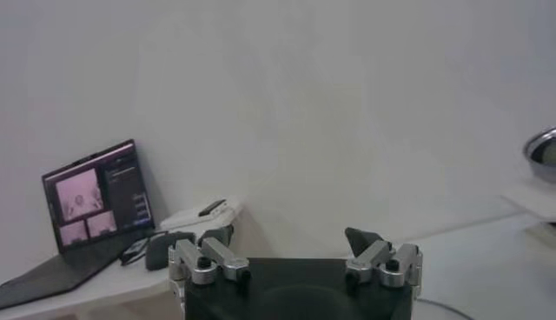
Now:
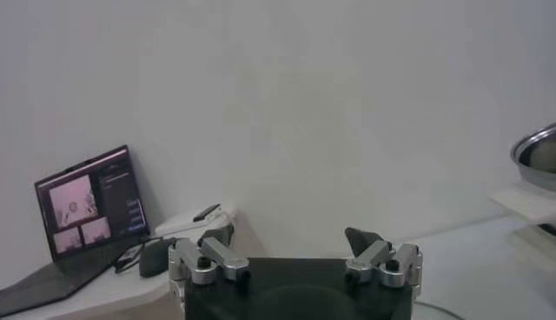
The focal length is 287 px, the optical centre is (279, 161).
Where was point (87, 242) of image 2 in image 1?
[92, 235]
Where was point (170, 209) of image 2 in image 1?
[175, 204]
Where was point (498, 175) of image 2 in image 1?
[507, 174]
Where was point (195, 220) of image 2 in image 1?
[200, 215]
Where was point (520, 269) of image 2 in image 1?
[529, 268]
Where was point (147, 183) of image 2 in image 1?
[152, 177]
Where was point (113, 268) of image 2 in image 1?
[119, 261]
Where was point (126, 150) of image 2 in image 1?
[132, 144]
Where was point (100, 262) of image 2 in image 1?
[106, 255]
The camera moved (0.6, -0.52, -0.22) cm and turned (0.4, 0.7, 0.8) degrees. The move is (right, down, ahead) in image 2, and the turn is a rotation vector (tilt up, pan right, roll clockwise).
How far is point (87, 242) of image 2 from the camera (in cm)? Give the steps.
Match in image 1: (92, 235)
Lens distortion: small
With the camera's turn undone = (92, 235) rotated by (-0.4, -0.7, -0.8) degrees = (88, 240)
Disparity in y = 240 − 242 = -2 px, too small to triangulate
Estimated depth ≈ 82.1 cm
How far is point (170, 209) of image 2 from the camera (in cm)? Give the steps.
Match in image 1: (175, 204)
Lens distortion: small
With the camera's turn undone = (175, 204) rotated by (-0.4, -0.7, -0.8) degrees = (172, 208)
Disparity in x = 172 − 170 = 2 px, too small to triangulate
Estimated depth ≈ 79.8 cm
